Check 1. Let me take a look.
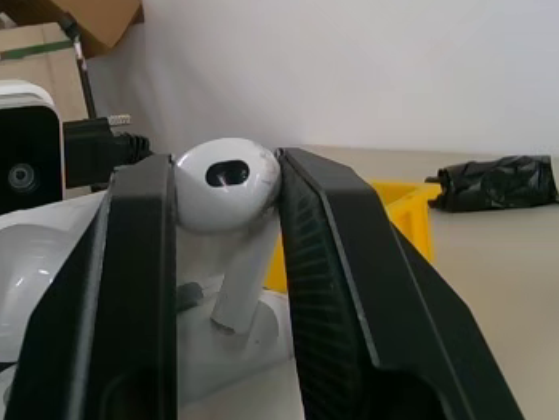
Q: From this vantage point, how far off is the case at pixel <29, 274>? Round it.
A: Approximately 13 centimeters.
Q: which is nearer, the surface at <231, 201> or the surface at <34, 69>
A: The surface at <231, 201>.
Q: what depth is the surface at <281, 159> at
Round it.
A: Approximately 10 centimeters.
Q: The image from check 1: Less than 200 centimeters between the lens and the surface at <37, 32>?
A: Yes.
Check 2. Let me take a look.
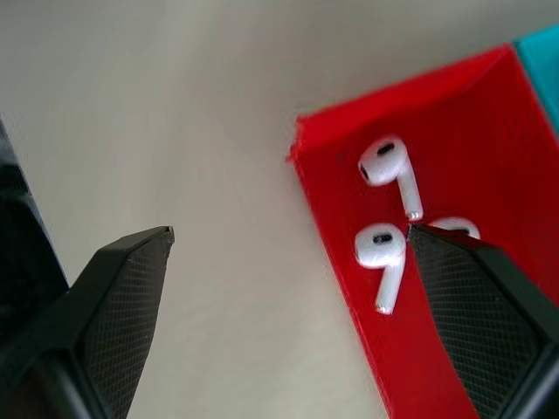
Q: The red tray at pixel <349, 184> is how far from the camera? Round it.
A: Approximately 17 centimeters.
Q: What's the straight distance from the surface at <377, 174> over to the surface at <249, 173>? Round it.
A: Approximately 6 centimeters.
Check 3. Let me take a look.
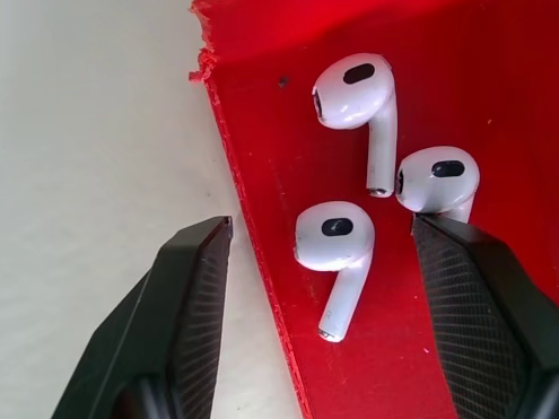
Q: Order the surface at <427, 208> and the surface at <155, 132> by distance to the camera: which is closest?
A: The surface at <427, 208>.
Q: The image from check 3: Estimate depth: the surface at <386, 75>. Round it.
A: Approximately 10 centimeters.
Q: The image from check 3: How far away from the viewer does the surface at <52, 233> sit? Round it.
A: Approximately 13 centimeters.
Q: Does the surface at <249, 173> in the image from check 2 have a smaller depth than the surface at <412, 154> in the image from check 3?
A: No.
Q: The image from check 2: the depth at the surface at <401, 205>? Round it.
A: Approximately 17 centimeters.
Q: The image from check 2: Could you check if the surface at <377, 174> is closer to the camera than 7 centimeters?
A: No.
